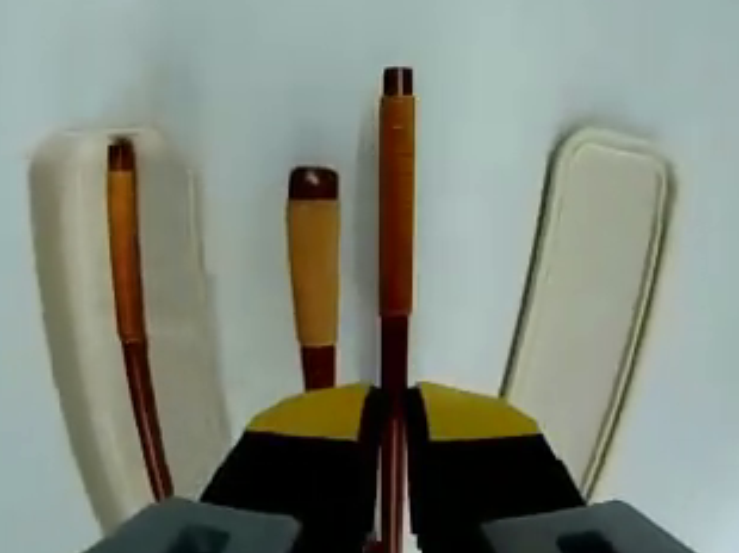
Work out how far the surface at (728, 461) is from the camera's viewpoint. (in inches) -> 8.4
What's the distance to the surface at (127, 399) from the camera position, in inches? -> 6.3
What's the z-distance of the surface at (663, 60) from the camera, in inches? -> 6.4
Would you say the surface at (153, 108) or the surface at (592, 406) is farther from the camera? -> surface at (592, 406)
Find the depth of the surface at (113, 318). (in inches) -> 6.1
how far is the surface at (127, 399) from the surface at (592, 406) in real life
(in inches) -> 6.8
